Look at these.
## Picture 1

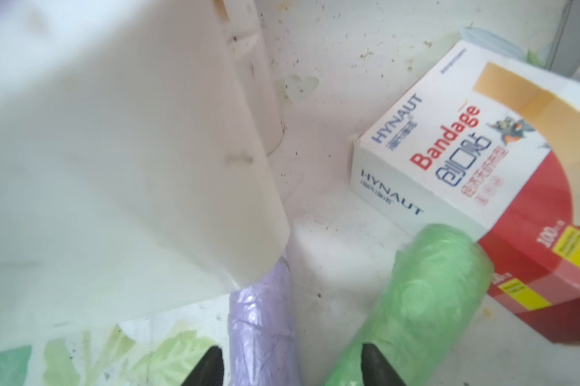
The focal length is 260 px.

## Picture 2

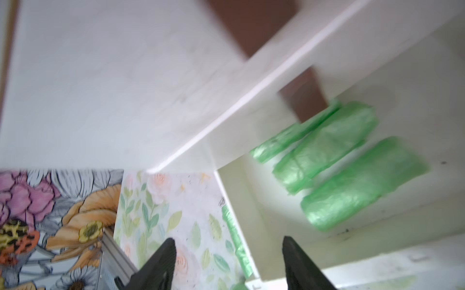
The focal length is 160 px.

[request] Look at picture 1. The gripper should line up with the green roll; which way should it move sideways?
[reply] right
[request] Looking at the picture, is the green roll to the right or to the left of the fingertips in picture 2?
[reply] right
